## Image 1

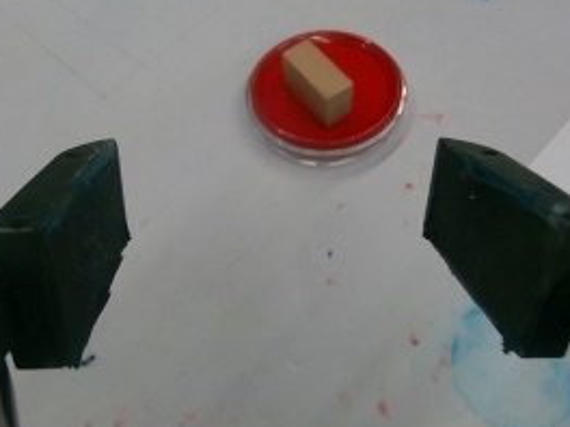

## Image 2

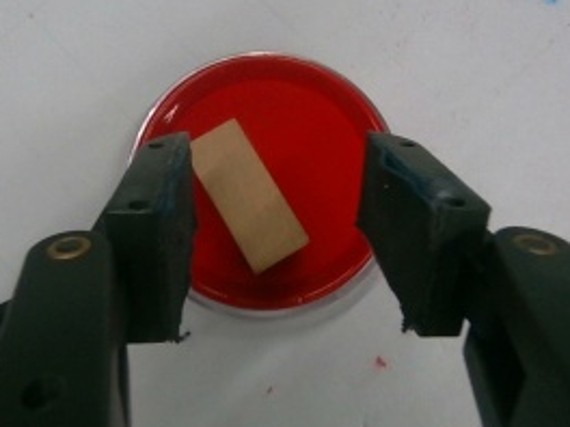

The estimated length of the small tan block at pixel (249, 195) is 0.033 meters.
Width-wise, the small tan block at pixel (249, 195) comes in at 0.015 meters.
